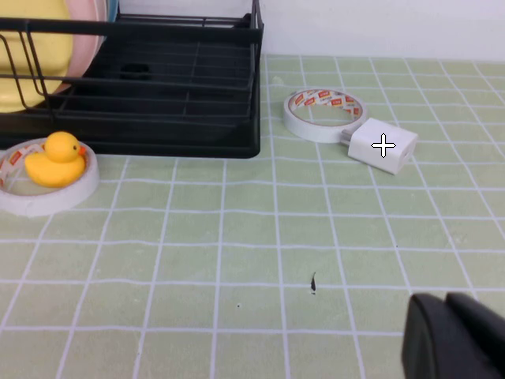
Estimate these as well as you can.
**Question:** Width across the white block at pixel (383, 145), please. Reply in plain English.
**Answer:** Side to side, the width of the white block at pixel (383, 145) is about 6.3 centimetres.

